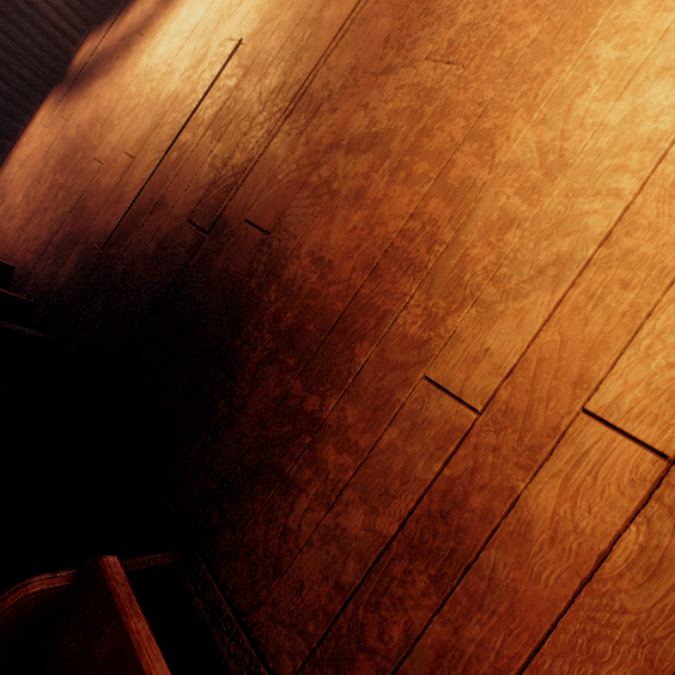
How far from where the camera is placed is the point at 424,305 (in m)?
1.60

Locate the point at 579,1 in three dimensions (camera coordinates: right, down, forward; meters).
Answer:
(1.07, -1.49, 1.73)

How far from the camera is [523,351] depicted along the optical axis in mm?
1375

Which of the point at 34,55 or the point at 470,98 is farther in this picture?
the point at 34,55

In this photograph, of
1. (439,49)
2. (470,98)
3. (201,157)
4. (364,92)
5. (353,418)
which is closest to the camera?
(353,418)

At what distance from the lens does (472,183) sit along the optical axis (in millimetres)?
1684

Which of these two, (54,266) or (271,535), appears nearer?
(271,535)

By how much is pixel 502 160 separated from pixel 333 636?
1.98 metres

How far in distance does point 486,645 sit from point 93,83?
19.5ft

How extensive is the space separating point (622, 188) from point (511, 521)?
1.23 m

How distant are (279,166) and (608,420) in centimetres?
209

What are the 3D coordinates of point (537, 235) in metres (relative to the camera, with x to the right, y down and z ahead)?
(0.77, -0.39, 1.48)

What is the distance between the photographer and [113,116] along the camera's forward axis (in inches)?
149

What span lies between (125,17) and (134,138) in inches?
96.6

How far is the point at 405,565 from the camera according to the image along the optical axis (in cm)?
133

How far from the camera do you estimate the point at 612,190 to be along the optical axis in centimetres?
141

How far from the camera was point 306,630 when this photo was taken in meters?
1.41

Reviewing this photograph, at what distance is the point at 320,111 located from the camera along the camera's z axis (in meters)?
2.31

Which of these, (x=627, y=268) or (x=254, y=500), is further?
(x=254, y=500)

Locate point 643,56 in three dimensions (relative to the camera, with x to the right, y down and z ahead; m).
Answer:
(1.18, -1.09, 1.52)

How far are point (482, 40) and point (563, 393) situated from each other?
1766 millimetres

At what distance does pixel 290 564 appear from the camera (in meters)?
1.52

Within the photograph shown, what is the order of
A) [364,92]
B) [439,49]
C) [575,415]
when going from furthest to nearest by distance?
[364,92] > [439,49] > [575,415]
